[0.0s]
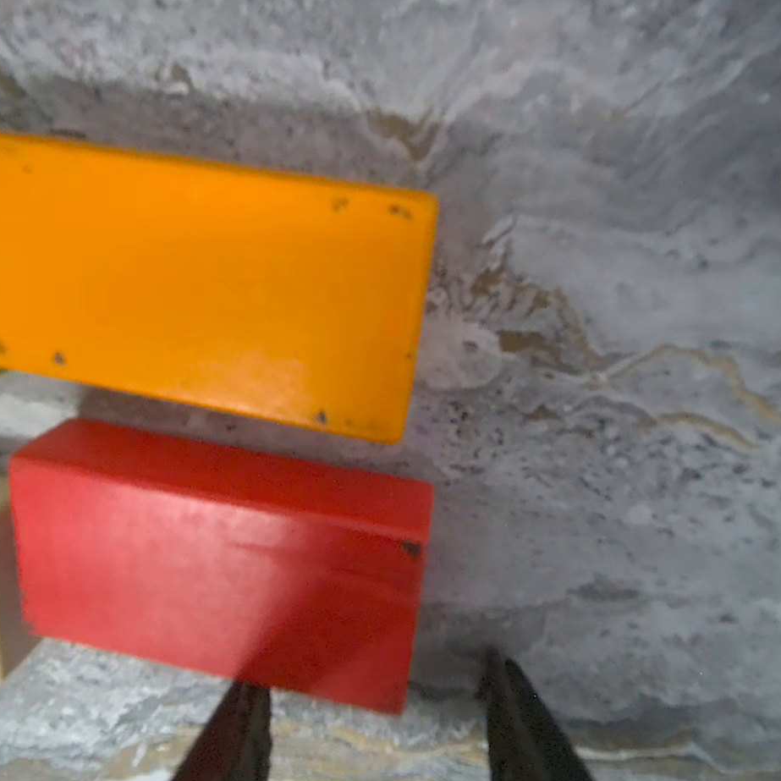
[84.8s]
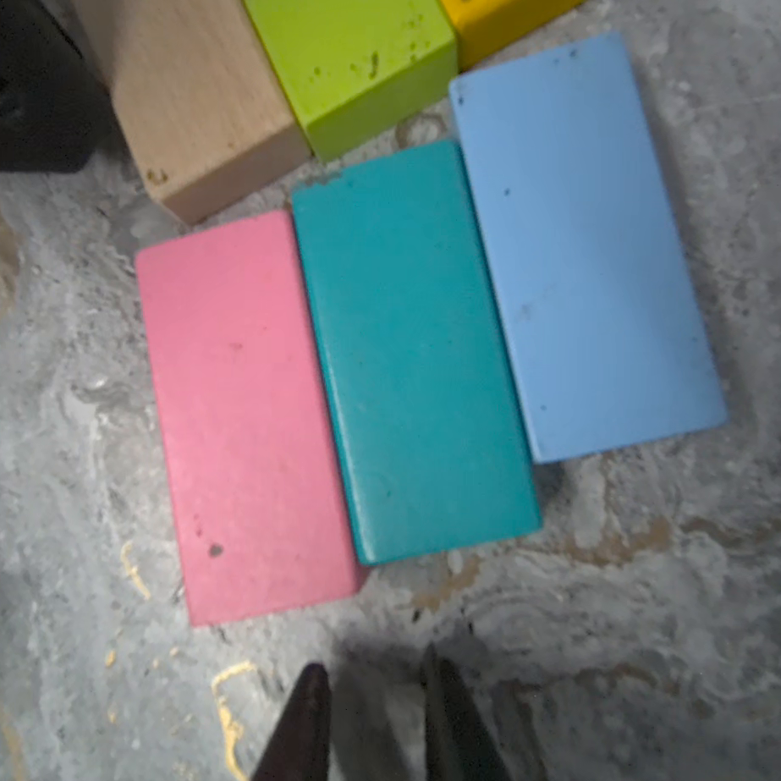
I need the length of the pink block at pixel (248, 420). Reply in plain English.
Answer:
Looks like 5.9 cm.
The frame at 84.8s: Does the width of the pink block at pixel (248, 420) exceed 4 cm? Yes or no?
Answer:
No.
